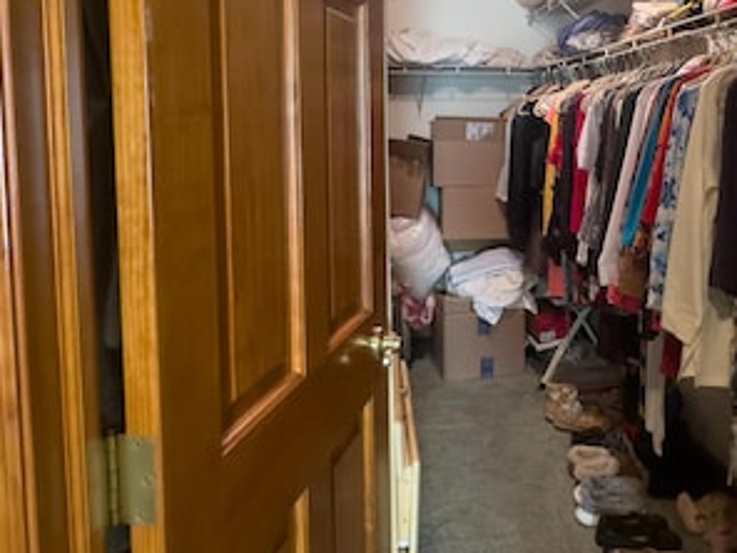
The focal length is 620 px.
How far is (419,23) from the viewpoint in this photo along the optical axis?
3599 millimetres

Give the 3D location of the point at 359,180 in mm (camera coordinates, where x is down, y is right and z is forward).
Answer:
(-186, -5, 1172)

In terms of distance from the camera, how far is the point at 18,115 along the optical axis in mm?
548

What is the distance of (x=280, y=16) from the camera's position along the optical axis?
2.77 feet

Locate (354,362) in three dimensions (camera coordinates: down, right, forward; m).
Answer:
(0.14, -0.01, 1.18)

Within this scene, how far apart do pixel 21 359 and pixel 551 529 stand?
2001 mm

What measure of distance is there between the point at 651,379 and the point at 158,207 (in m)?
2.10

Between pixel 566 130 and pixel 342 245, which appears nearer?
pixel 342 245

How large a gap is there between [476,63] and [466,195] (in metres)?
0.76

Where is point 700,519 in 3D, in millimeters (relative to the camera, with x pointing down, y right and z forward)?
(796, 1120, 2056)

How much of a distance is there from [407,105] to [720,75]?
2519 mm

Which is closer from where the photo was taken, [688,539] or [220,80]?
[220,80]

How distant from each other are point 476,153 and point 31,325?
2893mm

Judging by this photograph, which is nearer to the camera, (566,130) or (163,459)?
(163,459)

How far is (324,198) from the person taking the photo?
103 cm

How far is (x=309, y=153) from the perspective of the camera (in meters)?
0.95

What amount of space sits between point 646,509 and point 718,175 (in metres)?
1.41

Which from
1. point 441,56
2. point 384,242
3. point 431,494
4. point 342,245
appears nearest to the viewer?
point 342,245

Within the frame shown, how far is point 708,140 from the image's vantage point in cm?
131

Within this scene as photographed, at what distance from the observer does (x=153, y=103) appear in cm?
62

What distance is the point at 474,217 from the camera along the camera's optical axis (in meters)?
3.35

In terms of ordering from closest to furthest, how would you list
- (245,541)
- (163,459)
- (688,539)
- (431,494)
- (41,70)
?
1. (41,70)
2. (163,459)
3. (245,541)
4. (688,539)
5. (431,494)

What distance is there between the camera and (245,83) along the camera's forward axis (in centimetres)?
78
